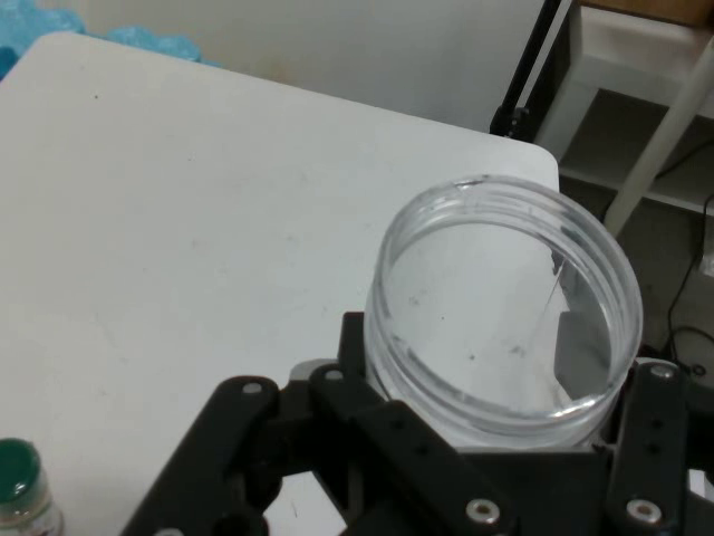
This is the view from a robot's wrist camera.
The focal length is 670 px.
Question: depth check: point [227, 124] vs point [580, 20], which is farther
Answer: point [580, 20]

Question: What's farther from the viewpoint: point [695, 37] or point [327, 130]?
Answer: point [695, 37]

Question: From the camera, how far is point [181, 47]?
Answer: 89.2 cm

Question: For this image, determine the depth of point [292, 54].
Answer: 108.4 cm

Question: Give the 3D distance separating point [181, 47] and point [658, 194].
Answer: 85.8 cm

